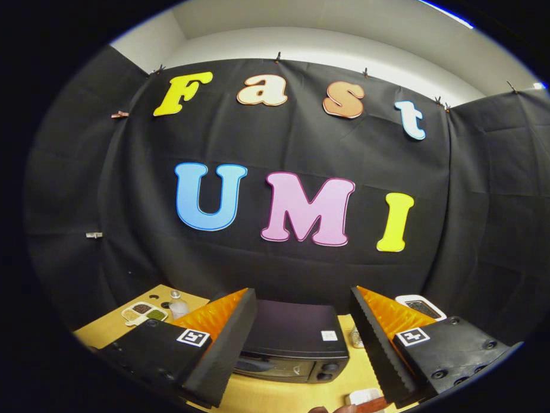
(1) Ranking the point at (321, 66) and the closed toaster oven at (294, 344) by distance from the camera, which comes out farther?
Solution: the point at (321, 66)
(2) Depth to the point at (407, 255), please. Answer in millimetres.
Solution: about 727 mm
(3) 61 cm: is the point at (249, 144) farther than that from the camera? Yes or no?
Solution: yes
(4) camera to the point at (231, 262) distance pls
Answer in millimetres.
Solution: about 766 mm
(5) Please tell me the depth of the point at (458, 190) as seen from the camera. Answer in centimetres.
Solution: about 68.4 cm
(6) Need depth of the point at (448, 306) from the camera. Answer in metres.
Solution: about 0.591 m
